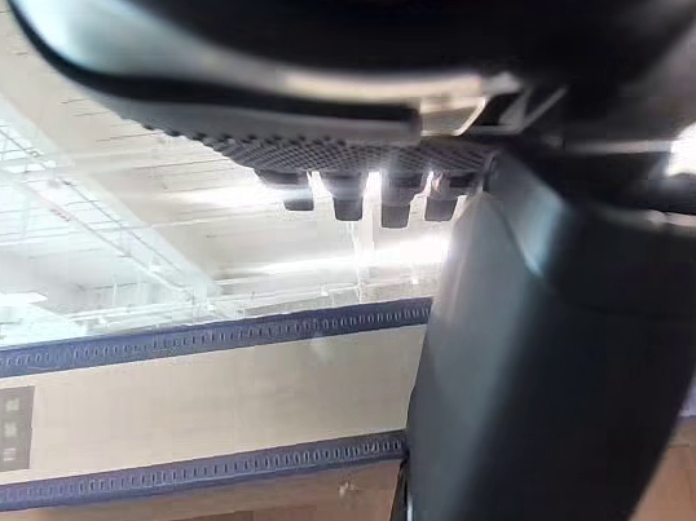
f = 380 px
From where the picture was taken, the spot at 137,88 is about 5.0 cm away.
The depth of the spot at 551,502 is 5.1 cm.
The camera is separated from the spot at 117,65 by 4.7 cm.
Along the camera's viewing axis, the spot at 643,389 is 4.4 cm out.
The spot at 444,362 sits 6.0 cm from the camera.
